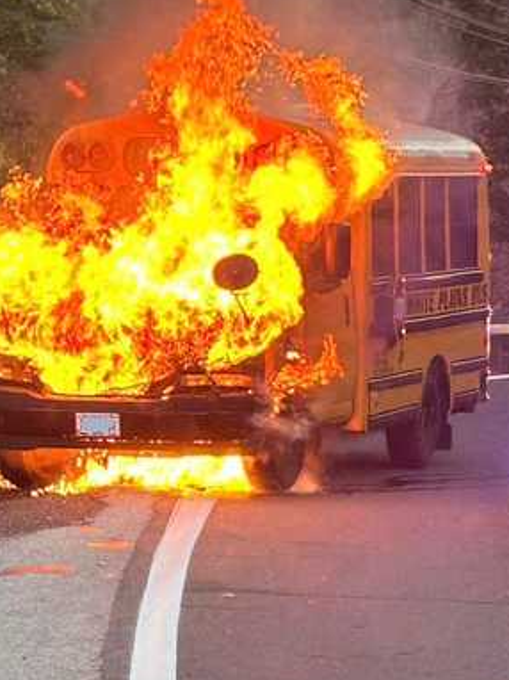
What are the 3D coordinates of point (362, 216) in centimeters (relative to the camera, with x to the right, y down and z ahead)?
(79, -90, 1475)

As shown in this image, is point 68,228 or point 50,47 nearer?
point 68,228

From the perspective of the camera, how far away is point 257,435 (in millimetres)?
13544

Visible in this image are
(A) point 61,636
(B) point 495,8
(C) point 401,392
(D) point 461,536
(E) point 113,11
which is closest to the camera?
(A) point 61,636

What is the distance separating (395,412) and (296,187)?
258cm

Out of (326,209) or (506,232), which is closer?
(326,209)

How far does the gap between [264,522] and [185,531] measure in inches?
29.3

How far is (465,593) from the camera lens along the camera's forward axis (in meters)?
10.4

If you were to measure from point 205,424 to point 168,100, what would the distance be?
2.51 m

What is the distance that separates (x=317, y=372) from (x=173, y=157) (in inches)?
73.2

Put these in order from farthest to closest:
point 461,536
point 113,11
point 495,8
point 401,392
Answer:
point 495,8 > point 113,11 > point 401,392 > point 461,536

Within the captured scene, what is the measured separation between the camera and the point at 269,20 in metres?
22.5

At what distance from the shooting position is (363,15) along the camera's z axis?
3128cm

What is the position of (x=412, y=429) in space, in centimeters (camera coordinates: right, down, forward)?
(132, 76, 1693)

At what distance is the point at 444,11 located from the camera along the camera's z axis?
4172cm

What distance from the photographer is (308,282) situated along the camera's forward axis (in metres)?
14.3

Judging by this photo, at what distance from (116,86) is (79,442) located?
292 inches

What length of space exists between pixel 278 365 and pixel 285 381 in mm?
138

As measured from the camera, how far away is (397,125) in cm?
1635

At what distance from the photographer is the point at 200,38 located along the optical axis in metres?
14.5

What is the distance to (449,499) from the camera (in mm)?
14560

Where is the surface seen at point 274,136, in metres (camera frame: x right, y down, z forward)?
(0.14, -1.43, 14.18)

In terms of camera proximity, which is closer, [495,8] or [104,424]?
[104,424]
